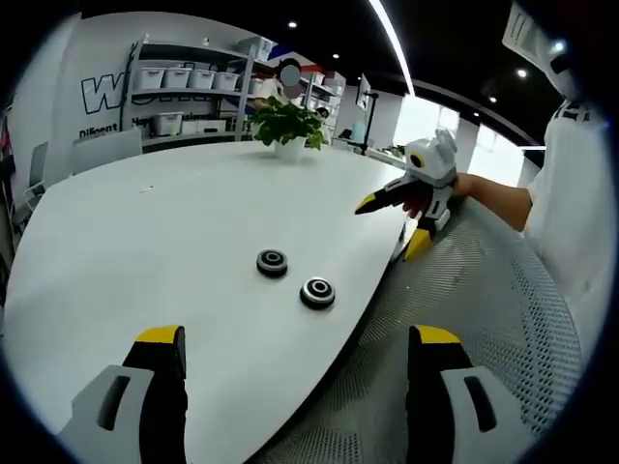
Q1. Estimate how far from the lens the small wheel at pixel x=316, y=294 is.
A1. The small wheel at pixel x=316, y=294 sits about 0.240 m away.

Q2. I want to know how far the leafy plant at pixel x=284, y=123 is from the camera.
A2. About 0.805 m.

Q3. Tell me if the small wheel at pixel x=316, y=294 is wider than 0.06 m. True or false?
A3. false

